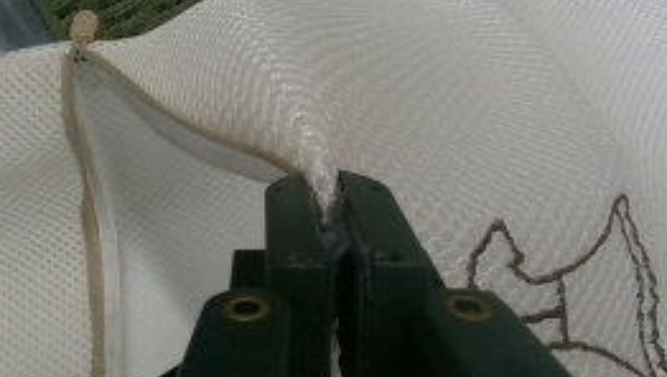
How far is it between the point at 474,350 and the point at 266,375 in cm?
2.5

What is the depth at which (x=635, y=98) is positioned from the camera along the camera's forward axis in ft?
0.95

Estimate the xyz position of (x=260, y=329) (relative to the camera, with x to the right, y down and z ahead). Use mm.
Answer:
(-9, 18, 68)

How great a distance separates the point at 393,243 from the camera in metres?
0.09

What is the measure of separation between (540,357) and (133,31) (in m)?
0.28

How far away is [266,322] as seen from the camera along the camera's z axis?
0.228 ft

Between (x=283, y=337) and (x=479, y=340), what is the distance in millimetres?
24

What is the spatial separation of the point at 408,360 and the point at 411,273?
1.2 cm

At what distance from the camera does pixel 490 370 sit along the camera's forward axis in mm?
63

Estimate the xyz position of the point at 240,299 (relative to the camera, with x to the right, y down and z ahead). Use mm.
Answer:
(-13, 15, 74)

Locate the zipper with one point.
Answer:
[87, 227]

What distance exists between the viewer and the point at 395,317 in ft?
0.26

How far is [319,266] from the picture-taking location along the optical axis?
0.261ft

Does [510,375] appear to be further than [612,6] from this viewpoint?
No

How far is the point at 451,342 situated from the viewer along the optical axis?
6.8 cm

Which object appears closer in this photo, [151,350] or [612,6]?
[151,350]

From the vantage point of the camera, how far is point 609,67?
0.976 feet
